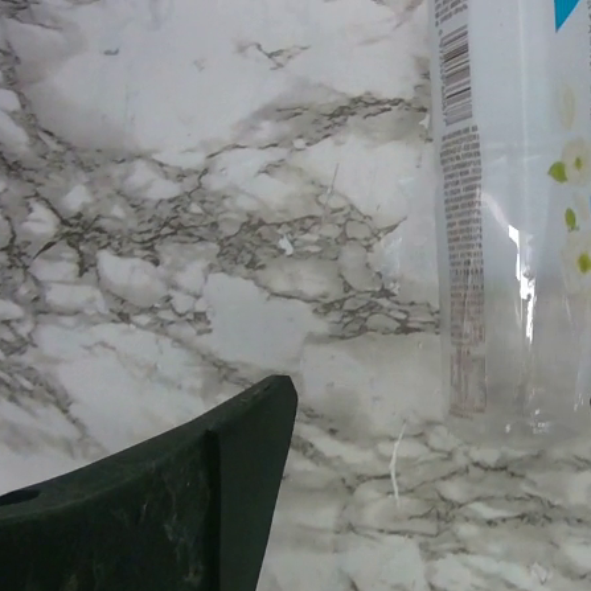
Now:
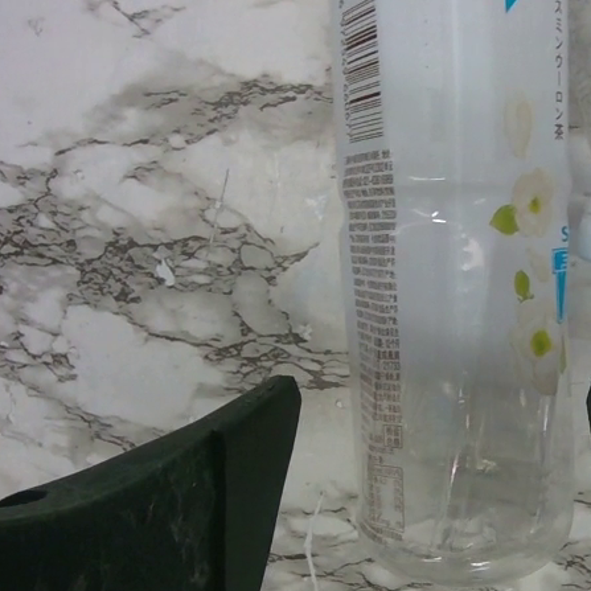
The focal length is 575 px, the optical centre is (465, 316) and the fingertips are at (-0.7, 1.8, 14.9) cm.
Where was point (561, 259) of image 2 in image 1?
out of view
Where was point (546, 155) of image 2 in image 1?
[585, 129]
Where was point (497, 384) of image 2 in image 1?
[554, 291]
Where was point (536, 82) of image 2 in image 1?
[577, 79]
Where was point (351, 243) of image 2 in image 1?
[445, 198]
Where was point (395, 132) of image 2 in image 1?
[481, 112]
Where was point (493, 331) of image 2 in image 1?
[550, 251]
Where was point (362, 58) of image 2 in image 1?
[456, 67]
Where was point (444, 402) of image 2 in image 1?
[515, 306]
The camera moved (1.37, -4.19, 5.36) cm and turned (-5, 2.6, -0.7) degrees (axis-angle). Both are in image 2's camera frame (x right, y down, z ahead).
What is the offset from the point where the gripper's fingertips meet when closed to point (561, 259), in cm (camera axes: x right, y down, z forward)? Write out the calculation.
In image 1: out of view, so can't triangulate
Estimated depth ~ 14.5 cm
Right of the camera = (x - centre x) * depth / focal length = (561 - 465) * 14.5 / 575 = 2.4 cm
Down from the camera = (y - centre y) * depth / focal length = (259 - 316) * 14.5 / 575 = -1.4 cm
From the fingertips = (right, down, depth) - fingertips = (2.4, -1.4, 14.5) - (-0.7, 1.8, 14.9) = (3.1, -3.2, -0.4) cm
Is that point where the fingertips would close? no
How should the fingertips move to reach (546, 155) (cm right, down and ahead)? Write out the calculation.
In image 1: (585, 129)
Lens distortion: small
Corrected for the turn = (585, 129) rotated by (5, -2.6, 0.7) degrees = (564, 75)
Parallax in y = 75 - 155 = -80 px
Pixels from centre = 75 - 316 = -241 px
Depth = (focal length * move down - pixels from centre * move ahead) / parallax = (575 * (-4.19) - (-241) * 5.36) / (-80) = (-2409.25 - (-1291.76)) / (-80) = -1117.49 / (-80) = 14.0 cm
Right of the camera = (x - centre x) * depth / focal length = (546 - 465) * 14.0 / 575 = 2.0 cm
Down from the camera = (y - centre y) * depth / focal length = (155 - 316) * 14.0 / 575 = -3.9 cm
From the fingertips = (right, down, depth) - fingertips = (2.0, -3.9, 14.0) - (-0.7, 1.8, 14.9) = (2.7, -5.7, -0.9) cm
Is that point where the fingertips would close? no
